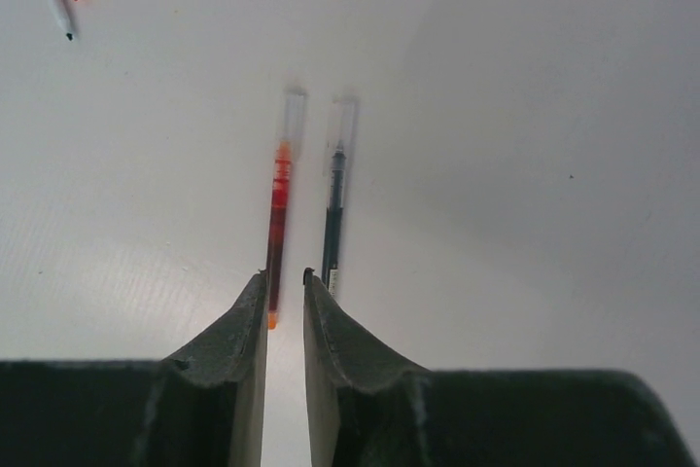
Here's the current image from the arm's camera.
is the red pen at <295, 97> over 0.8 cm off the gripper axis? yes
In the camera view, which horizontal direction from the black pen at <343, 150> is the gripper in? left
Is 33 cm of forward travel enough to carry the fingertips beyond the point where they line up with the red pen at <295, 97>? yes
